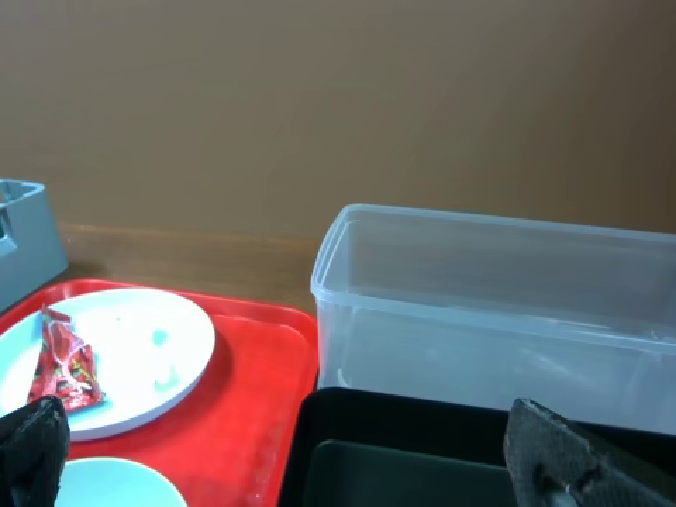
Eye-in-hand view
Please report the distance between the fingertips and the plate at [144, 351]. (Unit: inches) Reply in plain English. The gap between the jaw tips and the plate at [144, 351] is about 13.1 inches.
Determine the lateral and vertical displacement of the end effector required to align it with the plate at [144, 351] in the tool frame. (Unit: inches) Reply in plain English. To line the gripper up with the plate at [144, 351] in its own frame, it should move 4.9 inches left and 6.8 inches down.
